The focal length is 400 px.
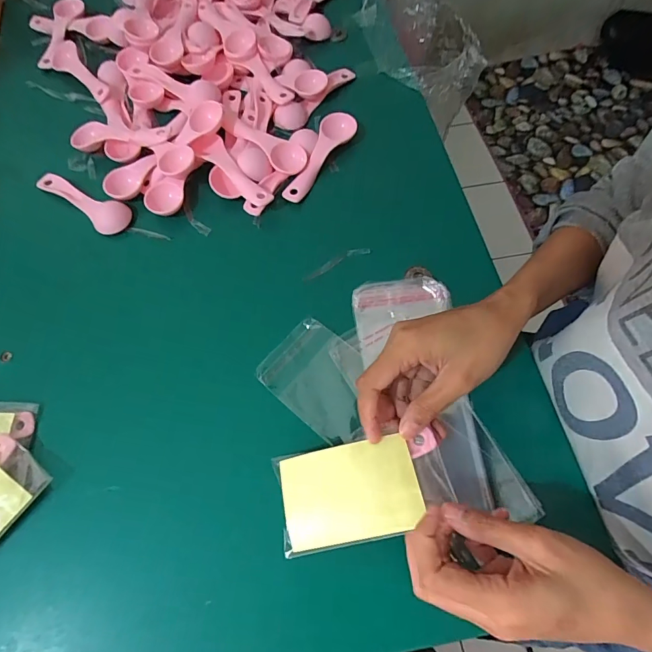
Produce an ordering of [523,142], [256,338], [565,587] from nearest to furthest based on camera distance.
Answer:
[565,587] < [256,338] < [523,142]

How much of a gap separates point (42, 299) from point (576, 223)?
18.03 inches

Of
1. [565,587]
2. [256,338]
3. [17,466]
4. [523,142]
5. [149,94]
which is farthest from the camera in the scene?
[523,142]

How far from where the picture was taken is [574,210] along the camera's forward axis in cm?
34.3

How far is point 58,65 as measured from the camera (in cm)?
44.4

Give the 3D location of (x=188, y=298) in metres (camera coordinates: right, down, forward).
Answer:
(-0.130, -0.025, 0.367)

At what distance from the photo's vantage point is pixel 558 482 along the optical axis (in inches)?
11.88

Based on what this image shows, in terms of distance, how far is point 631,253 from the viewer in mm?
272

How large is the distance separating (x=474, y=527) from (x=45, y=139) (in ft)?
1.746

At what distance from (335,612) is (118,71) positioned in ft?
1.832

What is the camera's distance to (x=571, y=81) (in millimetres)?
1477

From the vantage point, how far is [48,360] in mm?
319

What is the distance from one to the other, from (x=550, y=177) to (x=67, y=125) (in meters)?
1.420

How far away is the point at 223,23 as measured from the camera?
0.453m

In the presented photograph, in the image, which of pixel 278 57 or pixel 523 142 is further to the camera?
pixel 523 142

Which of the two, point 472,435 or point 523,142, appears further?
point 523,142

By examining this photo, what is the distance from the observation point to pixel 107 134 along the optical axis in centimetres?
39.6

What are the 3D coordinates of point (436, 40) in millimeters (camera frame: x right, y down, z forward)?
(129, -339, 495)

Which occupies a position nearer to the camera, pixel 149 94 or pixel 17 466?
pixel 17 466

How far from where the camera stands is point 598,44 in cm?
140.9

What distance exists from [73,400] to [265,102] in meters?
0.343

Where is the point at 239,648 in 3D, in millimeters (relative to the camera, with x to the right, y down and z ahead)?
(-57, 210, 250)

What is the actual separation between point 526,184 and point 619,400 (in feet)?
4.306
